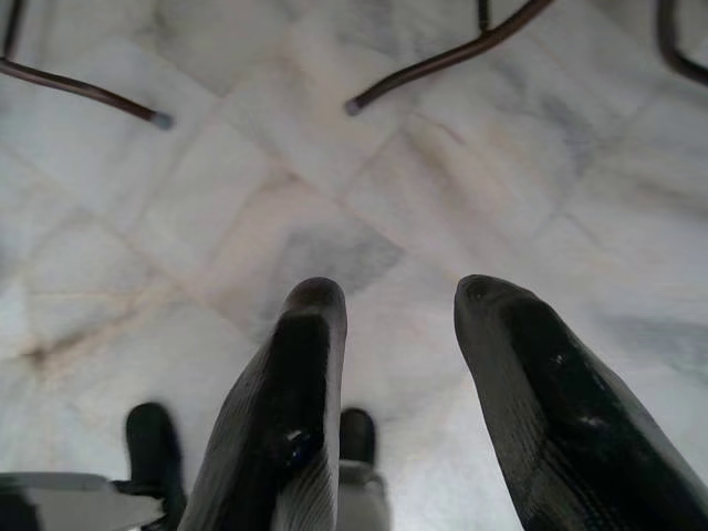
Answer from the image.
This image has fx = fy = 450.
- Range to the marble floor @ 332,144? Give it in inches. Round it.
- Approx. 30 in.
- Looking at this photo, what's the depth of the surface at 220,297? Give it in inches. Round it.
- Approx. 28 in.
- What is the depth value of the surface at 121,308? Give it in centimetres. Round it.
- Approx. 71 cm.
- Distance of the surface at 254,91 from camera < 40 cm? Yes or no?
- No.
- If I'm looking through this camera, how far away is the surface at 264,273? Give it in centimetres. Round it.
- Approx. 70 cm.
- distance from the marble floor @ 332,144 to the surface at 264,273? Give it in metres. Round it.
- Approx. 0.25 m.
